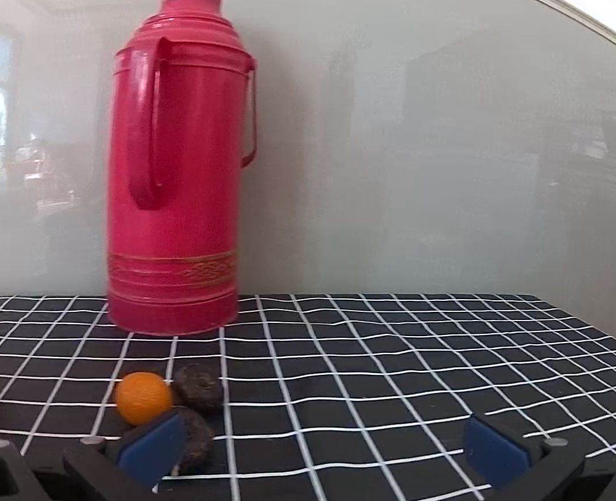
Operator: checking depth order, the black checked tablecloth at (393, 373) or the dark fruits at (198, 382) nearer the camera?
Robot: the dark fruits
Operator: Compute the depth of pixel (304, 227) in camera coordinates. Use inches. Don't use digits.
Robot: twenty-two inches
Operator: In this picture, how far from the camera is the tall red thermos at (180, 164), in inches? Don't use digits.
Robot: fourteen inches
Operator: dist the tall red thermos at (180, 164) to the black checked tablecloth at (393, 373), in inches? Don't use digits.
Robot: ten inches
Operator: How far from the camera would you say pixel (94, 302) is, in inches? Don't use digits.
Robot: eighteen inches
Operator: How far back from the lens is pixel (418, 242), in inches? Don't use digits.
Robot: twenty-three inches
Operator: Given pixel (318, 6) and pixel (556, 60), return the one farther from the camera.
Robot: pixel (556, 60)
